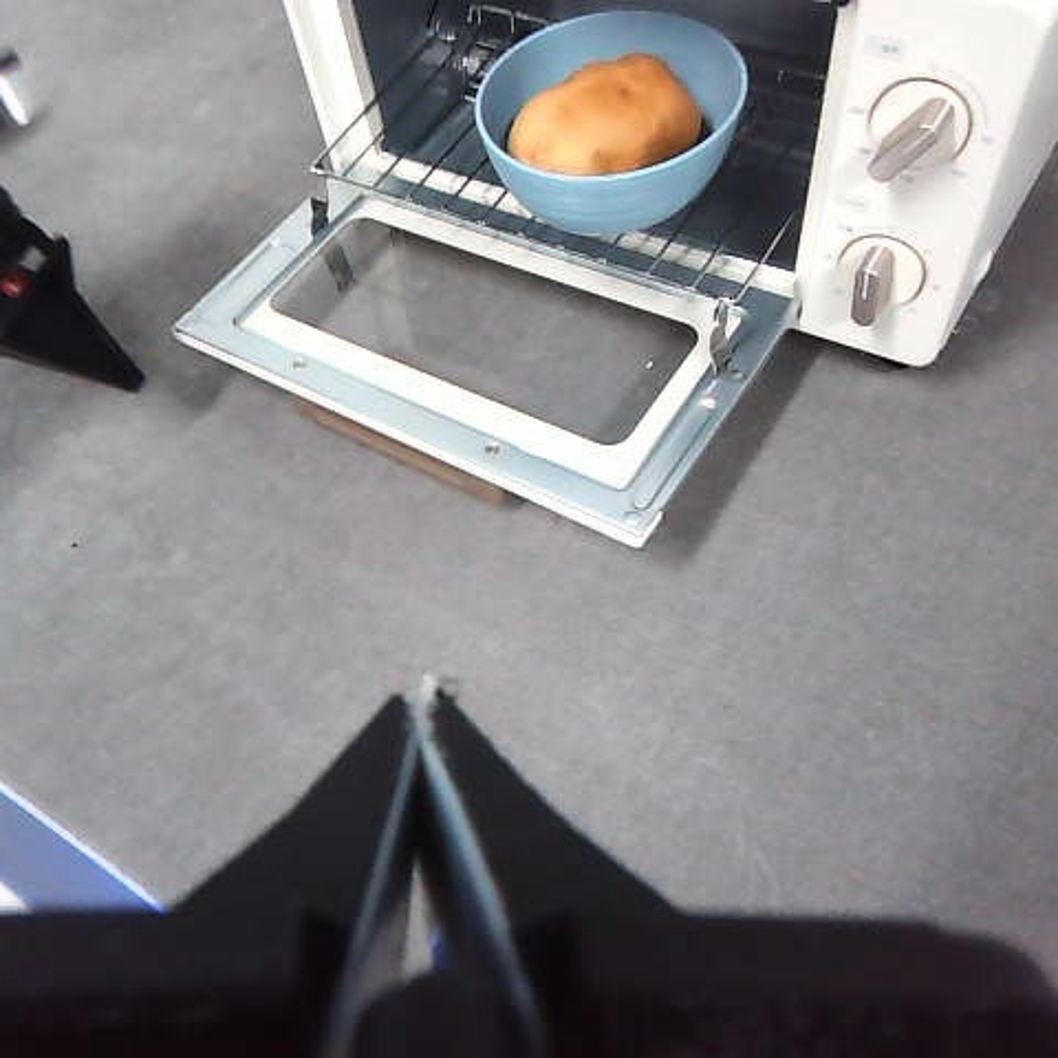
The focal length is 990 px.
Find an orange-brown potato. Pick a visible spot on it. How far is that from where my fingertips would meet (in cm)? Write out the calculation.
Where the fingertips would meet: at (422, 717), depth: about 13.4 cm
Orange-brown potato: at (622, 115), depth: about 43.4 cm
Forward = object depth - fingertip depth = 43.4 - 13.4 = 30.0 cm
Right of the fingertips: about 8.7 cm
Down from the fingertips: about -20.5 cm
Total distance = sqrt(forward^2 + right^2 + down^2) = sqrt(30.0^2 + 8.7^2 + (-20.5)^2) = 37.4 cm
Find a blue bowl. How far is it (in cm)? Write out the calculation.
Pixel: (613, 203)
Opposite edges: (494, 168), (746, 68)
Span in pixels = sqrt((746 - 494)^2 + (168 - 68)^2) = 271 px
Physical span: about 11.5 cm
Depth = focal length * physical span / span in pixels = 990 * 11.5 / 271 = 42.0 cm
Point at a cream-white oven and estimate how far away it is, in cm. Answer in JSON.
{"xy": [569, 369], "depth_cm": 54.7}
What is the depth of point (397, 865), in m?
0.10
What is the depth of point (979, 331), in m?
0.51
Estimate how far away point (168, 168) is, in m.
0.70
